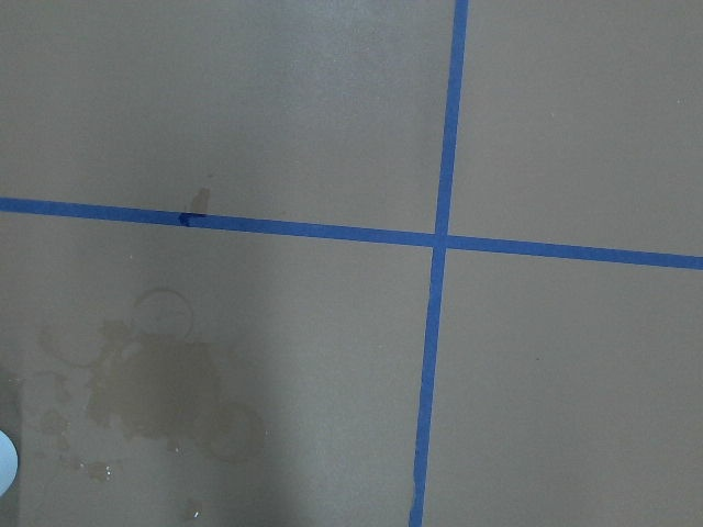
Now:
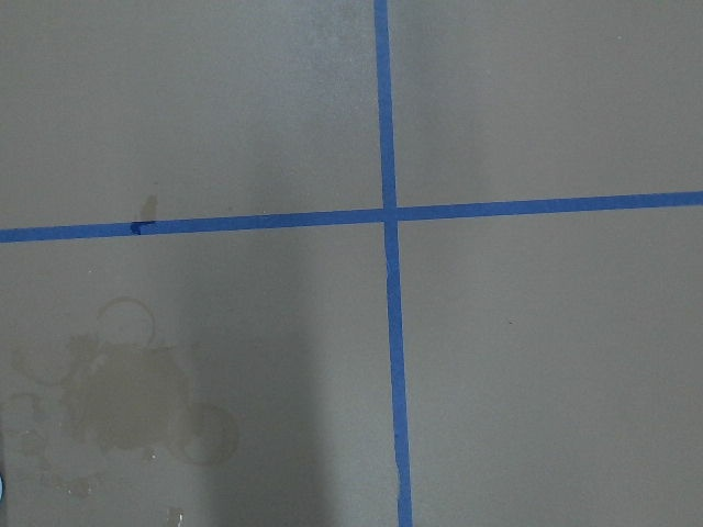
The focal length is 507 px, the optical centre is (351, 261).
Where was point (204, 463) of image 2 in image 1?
[228, 460]
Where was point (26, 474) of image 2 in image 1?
[43, 453]
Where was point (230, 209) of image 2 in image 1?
[283, 213]
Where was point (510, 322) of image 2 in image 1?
[537, 357]
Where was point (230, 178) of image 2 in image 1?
[287, 182]
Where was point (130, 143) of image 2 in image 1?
[188, 131]
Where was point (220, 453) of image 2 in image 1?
[244, 452]
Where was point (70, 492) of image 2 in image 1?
[88, 475]
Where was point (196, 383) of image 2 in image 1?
[228, 382]
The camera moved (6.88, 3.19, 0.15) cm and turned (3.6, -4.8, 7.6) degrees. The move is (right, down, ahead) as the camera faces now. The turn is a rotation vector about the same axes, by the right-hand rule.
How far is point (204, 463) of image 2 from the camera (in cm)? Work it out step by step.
In image 1: (228, 460)
Lens distortion: small
Without the rotation = (228, 460) rotated by (-3.6, 4.8, -7.6) degrees = (299, 507)
Parallax in x = 299 - 204 = 95 px
Pixels from centre = 299 - 351 = -52 px
Depth = (focal length * move right - pixels from centre * move ahead) / parallax = (507 * 6.88 - (-52) * 0.15) / 95 = (3488.16 - (-7.8)) / 95 = 3495.96 / 95 = 36.8 cm
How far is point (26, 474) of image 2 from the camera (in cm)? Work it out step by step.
In image 1: (43, 453)
Lens distortion: small
Without the rotation = (43, 453) rotated by (-3.6, 4.8, -7.6) degrees = (120, 517)
Parallax in x = 120 - 26 = 94 px
Pixels from centre = 120 - 351 = -231 px
Depth = (focal length * move right - pixels from centre * move ahead) / parallax = (507 * 6.88 - (-231) * 0.15) / 94 = (3488.16 - (-34.65)) / 94 = 3522.81 / 94 = 37.5 cm
